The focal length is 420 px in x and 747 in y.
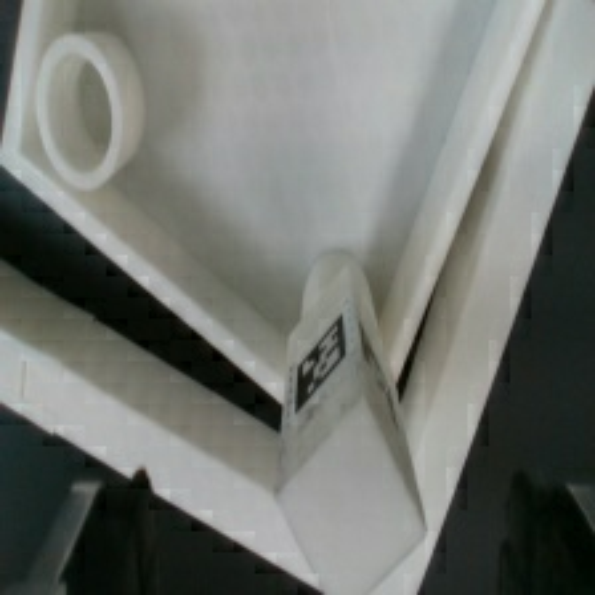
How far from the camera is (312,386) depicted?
0.444 feet

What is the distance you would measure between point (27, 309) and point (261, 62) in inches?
4.77

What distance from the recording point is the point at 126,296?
201mm

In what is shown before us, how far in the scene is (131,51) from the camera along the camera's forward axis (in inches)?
7.04

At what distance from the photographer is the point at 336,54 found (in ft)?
0.58

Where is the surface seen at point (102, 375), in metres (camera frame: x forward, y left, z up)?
(0.186, 0.088, -0.021)

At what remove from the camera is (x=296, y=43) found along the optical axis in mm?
176

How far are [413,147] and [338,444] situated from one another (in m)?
0.10

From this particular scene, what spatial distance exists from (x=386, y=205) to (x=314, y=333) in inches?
2.11

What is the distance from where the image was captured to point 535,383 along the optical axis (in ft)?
0.67

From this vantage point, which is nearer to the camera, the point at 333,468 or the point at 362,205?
the point at 333,468

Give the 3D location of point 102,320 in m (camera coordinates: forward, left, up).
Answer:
(0.204, 0.097, -0.007)

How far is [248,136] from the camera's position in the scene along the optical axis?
18.4 centimetres

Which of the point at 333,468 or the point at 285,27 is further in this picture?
the point at 285,27

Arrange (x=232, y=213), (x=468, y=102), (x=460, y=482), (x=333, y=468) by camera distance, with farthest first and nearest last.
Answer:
(x=460, y=482) → (x=232, y=213) → (x=468, y=102) → (x=333, y=468)

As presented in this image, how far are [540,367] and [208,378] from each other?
0.530 feet

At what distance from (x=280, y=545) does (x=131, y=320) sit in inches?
3.69

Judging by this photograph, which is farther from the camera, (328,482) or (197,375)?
(197,375)

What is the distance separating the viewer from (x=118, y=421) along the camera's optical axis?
0.610ft

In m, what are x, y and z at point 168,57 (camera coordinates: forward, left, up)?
(0.178, 0.056, 0.056)

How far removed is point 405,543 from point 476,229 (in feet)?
0.27

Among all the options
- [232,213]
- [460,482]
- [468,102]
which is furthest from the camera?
[460,482]

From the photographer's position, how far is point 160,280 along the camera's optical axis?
0.589 feet
